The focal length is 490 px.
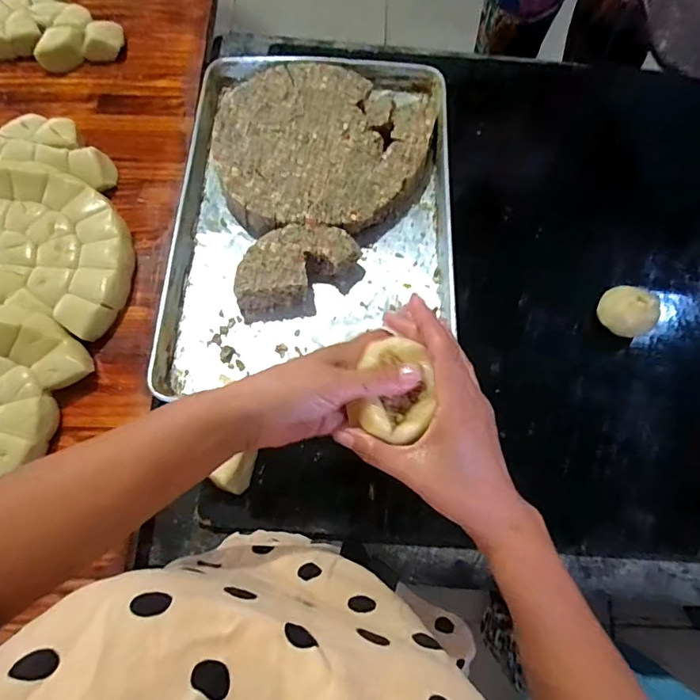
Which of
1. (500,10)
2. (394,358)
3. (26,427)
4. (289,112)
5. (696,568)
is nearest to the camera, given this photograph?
(394,358)

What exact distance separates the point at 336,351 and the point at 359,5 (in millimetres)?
2223

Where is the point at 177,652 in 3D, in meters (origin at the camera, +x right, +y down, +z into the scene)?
(-0.080, 0.142, 0.229)

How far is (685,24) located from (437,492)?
825 millimetres

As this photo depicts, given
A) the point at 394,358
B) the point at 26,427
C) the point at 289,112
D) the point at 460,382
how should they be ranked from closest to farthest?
the point at 460,382 < the point at 394,358 < the point at 26,427 < the point at 289,112

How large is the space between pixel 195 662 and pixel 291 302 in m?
0.543

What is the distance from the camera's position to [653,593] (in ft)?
2.059

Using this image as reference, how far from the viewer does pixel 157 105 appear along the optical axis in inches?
32.00

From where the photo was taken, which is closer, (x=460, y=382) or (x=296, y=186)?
(x=460, y=382)

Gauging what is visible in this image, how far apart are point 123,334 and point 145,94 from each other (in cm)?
43.6

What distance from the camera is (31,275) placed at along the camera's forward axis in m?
0.648

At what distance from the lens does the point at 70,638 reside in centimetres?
22.9

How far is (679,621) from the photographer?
1202 mm

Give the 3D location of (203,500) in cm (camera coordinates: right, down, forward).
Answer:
(-18.8, 19.4, 63.1)

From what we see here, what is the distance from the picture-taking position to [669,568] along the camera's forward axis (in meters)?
0.648

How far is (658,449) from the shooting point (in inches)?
26.56

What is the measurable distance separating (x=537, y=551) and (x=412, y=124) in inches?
26.47

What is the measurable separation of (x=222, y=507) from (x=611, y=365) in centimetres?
57.7

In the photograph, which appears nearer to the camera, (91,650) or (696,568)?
(91,650)

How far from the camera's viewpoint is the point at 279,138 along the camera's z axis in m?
0.767

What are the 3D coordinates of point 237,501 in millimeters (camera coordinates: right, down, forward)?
(-145, 196, 634)

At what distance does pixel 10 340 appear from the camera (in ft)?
2.000

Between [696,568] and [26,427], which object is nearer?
[26,427]
